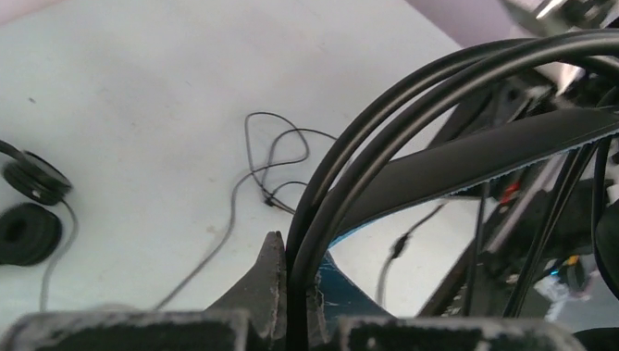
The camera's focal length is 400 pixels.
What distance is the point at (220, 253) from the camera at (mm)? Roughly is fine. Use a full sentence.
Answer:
The photo places the point at (220, 253) at a depth of 497 millimetres.
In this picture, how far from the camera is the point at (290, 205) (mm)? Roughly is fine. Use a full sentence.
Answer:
Measured from the camera, the point at (290, 205) is 550 millimetres away.
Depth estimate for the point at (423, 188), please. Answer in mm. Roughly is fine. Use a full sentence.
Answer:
The point at (423, 188) appears at a camera distance of 111 millimetres.
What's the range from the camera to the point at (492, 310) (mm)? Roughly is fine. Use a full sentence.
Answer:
The distance from the camera to the point at (492, 310) is 538 millimetres.
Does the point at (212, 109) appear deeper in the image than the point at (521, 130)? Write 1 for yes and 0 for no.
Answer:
1
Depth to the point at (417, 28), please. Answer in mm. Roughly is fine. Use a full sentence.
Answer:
Relative to the camera, the point at (417, 28) sits at a depth of 791 millimetres.
